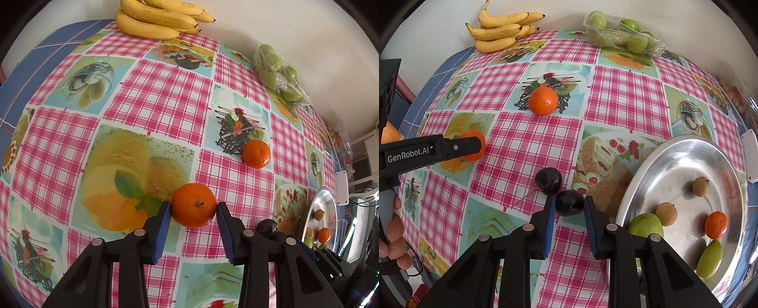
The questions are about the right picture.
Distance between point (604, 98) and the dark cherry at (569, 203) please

Close to 5.8in.

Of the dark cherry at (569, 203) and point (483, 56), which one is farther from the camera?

I think point (483, 56).

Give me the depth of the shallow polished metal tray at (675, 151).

Its depth is about 5.1in.

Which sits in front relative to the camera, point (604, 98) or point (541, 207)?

Looks like point (541, 207).

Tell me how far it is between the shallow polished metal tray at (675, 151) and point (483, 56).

~19.2in

